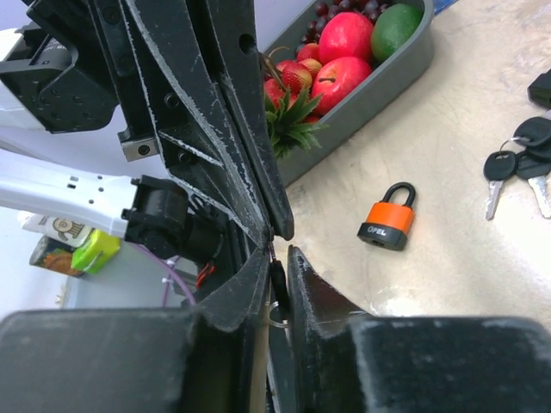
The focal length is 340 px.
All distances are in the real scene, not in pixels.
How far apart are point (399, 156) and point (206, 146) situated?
0.283 meters

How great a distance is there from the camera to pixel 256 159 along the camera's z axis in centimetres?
13.3

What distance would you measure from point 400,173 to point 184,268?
1.189 feet

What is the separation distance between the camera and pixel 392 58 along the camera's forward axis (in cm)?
35.9

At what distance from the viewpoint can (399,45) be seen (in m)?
0.373

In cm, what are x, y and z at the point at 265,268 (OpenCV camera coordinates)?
(-0.6, 2.0, 11.8)

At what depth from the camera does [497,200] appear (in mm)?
291

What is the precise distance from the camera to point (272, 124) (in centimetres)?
38.4

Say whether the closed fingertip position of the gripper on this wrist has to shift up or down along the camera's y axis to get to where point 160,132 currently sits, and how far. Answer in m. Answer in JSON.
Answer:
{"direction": "up", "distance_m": 0.055}

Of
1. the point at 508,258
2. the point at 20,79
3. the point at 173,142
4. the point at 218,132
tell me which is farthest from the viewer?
the point at 508,258

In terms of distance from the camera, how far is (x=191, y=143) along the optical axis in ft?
0.503

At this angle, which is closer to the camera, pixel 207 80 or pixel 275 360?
pixel 207 80

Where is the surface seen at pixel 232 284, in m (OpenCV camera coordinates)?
(-0.015, 0.021, 0.098)

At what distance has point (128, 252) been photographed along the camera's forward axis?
698 mm

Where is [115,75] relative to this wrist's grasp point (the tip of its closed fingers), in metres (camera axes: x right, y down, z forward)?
(-0.074, -0.080, 0.003)

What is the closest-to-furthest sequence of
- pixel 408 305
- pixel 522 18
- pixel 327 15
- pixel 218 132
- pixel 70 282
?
pixel 218 132 < pixel 408 305 < pixel 522 18 < pixel 327 15 < pixel 70 282

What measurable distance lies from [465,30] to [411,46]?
0.094 metres

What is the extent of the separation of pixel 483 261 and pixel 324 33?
33.8 centimetres

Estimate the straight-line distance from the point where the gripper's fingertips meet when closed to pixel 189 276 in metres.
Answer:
0.414

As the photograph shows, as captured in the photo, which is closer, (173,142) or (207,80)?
(207,80)

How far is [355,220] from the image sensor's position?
37.8 centimetres

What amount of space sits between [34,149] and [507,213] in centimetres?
71.7

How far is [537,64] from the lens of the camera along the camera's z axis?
31.8 cm

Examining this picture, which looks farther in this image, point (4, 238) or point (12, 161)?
point (4, 238)

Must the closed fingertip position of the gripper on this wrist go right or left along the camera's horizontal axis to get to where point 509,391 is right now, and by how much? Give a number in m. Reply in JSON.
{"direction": "right", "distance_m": 0.021}

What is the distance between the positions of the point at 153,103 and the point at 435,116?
31.9 centimetres

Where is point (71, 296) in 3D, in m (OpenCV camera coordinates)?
(-0.504, 0.203, 0.802)
